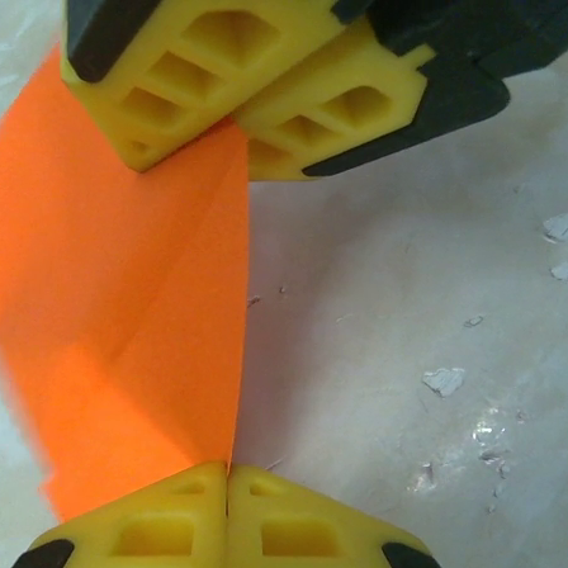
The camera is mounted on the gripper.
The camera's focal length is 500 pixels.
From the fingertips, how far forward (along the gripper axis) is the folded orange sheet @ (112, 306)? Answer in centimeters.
4.2 cm along the approach axis.
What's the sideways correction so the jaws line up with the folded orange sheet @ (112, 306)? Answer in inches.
1.1 in to the left, roughly.
